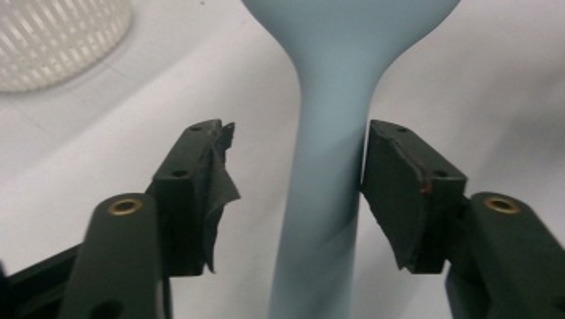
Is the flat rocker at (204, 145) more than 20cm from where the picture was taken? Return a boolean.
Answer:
Can't see any flat rocker.
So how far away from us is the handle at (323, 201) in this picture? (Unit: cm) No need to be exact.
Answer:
10cm.
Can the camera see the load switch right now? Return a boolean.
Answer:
False
